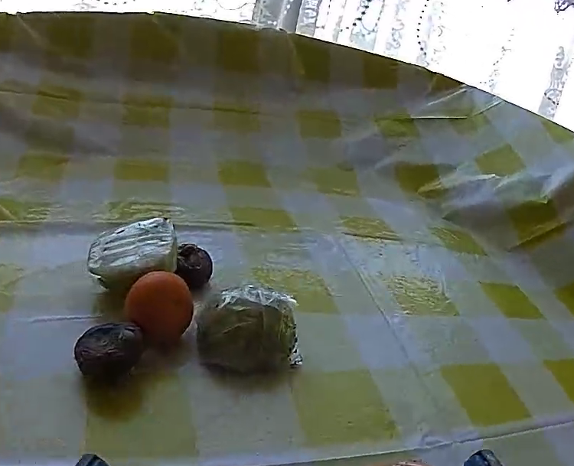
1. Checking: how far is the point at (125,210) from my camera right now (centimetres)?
40.8cm
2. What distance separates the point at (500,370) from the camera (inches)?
12.3in
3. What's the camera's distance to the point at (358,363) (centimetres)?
28.8cm
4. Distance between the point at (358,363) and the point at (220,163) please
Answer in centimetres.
32.5cm
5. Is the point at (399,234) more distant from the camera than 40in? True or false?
False
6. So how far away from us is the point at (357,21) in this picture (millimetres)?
687mm
